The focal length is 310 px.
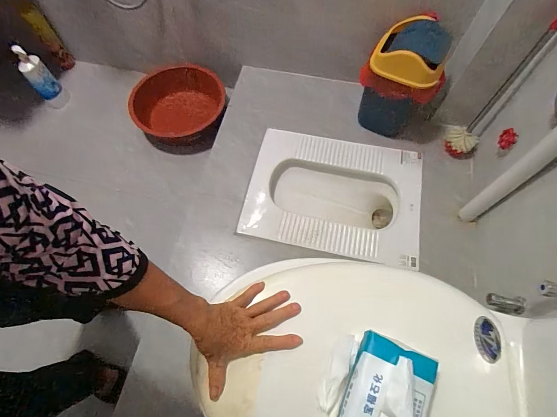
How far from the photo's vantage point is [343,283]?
1.662ft

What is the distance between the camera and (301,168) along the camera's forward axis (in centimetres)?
116.8

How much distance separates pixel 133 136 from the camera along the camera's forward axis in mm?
1307

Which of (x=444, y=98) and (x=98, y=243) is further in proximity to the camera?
(x=444, y=98)

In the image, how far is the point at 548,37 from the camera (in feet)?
2.725

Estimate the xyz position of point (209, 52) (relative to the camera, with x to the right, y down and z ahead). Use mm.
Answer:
(-310, -695, 1358)

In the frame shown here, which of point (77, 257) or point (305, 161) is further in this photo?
point (305, 161)

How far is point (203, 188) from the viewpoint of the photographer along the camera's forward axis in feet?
3.697

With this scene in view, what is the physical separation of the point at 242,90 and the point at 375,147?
573 mm

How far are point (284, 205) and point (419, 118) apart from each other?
23.49 inches

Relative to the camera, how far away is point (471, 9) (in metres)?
0.922

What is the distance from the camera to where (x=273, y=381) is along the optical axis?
433 mm

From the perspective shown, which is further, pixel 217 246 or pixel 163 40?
pixel 163 40

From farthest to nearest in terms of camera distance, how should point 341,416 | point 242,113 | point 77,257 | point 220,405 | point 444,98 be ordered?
point 242,113
point 444,98
point 220,405
point 341,416
point 77,257

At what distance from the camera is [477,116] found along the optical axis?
3.404 ft

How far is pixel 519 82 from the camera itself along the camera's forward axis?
3.040 feet

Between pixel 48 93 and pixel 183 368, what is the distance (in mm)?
1285

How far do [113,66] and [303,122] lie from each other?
3.317 feet

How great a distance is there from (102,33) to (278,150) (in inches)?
39.41

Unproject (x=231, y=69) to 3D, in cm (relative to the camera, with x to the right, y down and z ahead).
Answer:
(-21.9, -64.5, 141.6)

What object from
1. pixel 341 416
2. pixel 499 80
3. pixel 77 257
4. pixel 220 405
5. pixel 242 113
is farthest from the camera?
pixel 242 113

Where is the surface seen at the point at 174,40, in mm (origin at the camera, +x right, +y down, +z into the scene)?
(-451, -731, 1327)

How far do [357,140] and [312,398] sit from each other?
1002 millimetres
